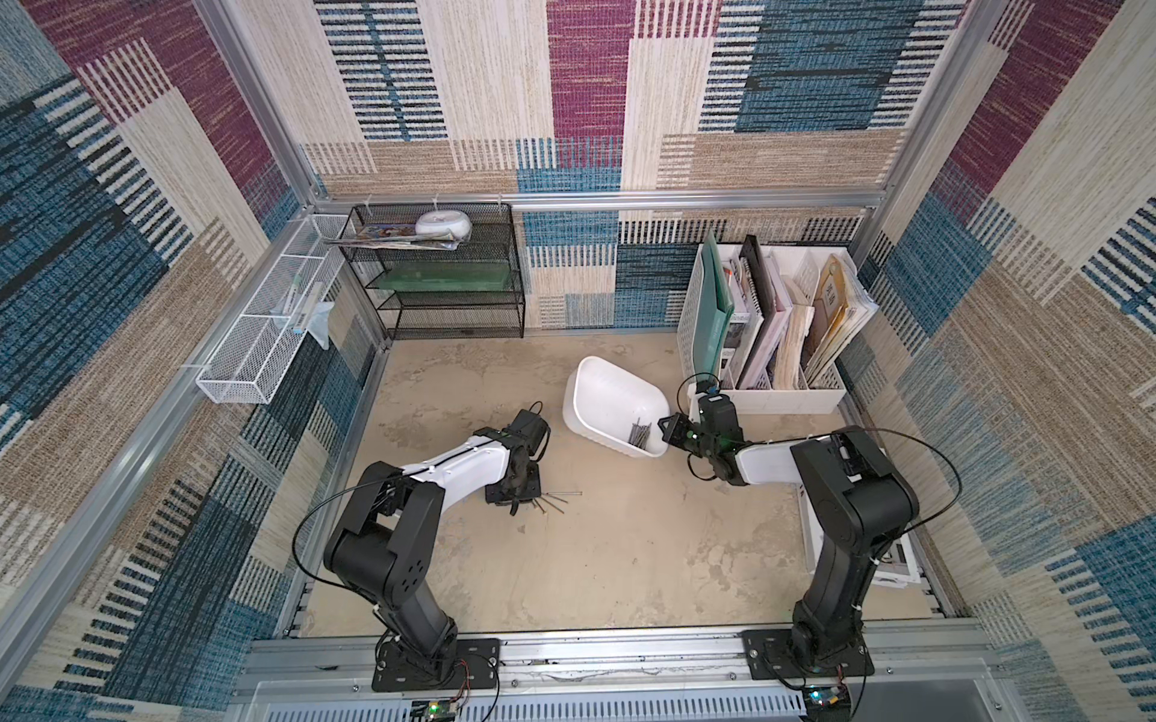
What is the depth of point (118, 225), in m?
0.56
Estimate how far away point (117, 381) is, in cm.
55.4
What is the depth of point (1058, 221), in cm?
63.0
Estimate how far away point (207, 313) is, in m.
0.69
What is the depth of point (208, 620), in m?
0.69
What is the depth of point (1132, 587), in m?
0.56
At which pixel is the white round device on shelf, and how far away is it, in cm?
(453, 223), 90.4 cm
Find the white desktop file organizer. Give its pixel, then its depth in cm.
(764, 330), 86.9 cm
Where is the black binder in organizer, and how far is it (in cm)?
(751, 254), 94.3 cm
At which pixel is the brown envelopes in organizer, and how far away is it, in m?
(844, 308), 0.907 m
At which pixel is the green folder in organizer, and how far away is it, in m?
(714, 305), 0.840 m
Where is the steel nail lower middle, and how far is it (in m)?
(580, 535), 0.894 m
